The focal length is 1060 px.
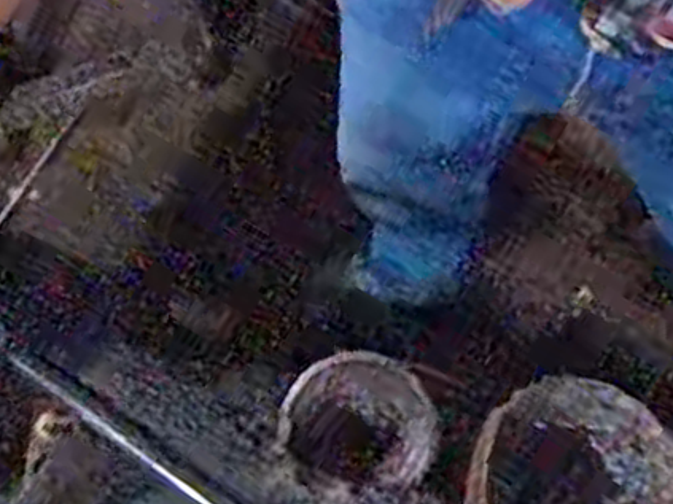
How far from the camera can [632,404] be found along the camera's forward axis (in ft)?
1.973

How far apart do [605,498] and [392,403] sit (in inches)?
4.88

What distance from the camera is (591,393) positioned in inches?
23.99

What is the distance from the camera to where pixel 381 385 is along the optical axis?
0.589m

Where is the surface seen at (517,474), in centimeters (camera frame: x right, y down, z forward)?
(10.0, 12.4, 60.0)

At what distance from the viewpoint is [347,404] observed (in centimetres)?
59.1

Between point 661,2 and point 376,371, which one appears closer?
point 661,2

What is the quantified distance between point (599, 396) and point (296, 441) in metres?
0.171

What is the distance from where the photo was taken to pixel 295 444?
1.920 ft

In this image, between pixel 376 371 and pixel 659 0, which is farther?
pixel 376 371

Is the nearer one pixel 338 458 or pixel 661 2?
pixel 661 2

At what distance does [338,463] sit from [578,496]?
0.131 m

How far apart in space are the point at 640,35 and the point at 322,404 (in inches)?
9.98

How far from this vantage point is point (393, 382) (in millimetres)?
588

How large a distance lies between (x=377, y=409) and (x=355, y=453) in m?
0.027

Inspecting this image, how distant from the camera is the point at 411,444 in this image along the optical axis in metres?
0.581

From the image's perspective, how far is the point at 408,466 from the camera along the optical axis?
0.577m

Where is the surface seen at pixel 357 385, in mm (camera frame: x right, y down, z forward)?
(11, 74, 590)

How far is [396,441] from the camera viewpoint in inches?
22.99

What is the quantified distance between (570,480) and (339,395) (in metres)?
0.134

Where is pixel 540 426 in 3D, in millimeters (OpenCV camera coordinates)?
(114, 99, 610)
